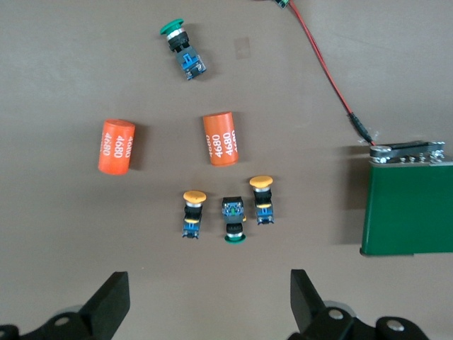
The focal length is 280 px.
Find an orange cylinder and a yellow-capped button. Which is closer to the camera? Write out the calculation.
Orange cylinder: pixel (117, 141), depth ≈ 41.8 cm
Yellow-capped button: pixel (194, 196), depth ≈ 46.3 cm
Compare the depths: 41.8 < 46.3
Answer: orange cylinder
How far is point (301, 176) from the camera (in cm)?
47.6
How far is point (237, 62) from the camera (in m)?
0.42
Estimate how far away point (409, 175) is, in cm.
40.1
